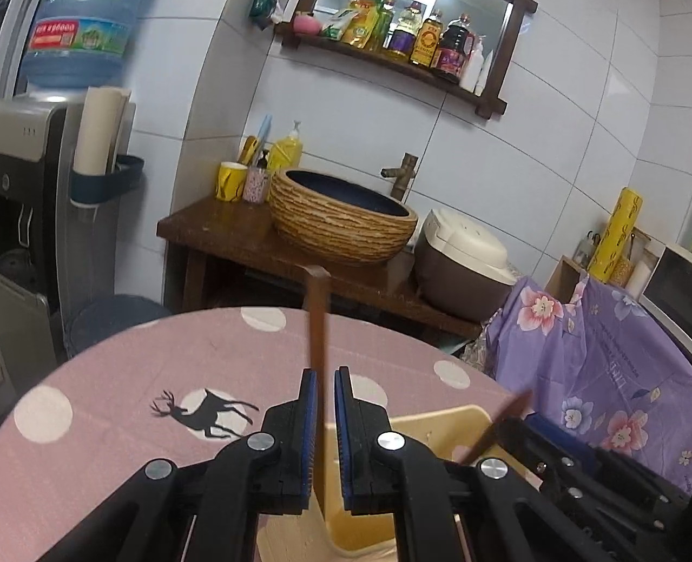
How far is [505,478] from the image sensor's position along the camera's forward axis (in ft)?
0.200

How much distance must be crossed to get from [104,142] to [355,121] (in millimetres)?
754

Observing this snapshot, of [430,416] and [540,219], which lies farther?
[540,219]

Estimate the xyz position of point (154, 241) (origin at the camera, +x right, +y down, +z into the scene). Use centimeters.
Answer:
(-48.5, -10.5, 74.1)

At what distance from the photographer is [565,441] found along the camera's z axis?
5.31 inches

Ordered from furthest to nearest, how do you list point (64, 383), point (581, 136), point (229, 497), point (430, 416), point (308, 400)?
point (581, 136) → point (64, 383) → point (430, 416) → point (308, 400) → point (229, 497)

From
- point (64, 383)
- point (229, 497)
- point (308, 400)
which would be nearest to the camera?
point (229, 497)

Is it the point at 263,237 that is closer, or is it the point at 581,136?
the point at 263,237

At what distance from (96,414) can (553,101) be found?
1.425 m

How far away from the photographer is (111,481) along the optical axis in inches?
7.39

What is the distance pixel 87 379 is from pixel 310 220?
532 mm

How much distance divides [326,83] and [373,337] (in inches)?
32.66

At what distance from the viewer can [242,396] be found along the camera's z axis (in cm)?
33.9

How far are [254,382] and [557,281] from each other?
124.6cm

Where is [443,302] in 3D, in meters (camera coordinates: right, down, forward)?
(0.215, 0.045, 0.710)

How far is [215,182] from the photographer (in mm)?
915

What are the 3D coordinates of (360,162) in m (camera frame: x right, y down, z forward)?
(0.051, -0.388, 1.035)

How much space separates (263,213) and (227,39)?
49.6 centimetres

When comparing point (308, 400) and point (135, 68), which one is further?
point (135, 68)

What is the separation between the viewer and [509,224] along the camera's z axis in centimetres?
110.3

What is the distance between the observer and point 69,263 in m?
0.554

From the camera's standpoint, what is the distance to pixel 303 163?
104.0cm

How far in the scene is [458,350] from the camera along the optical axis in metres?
0.780
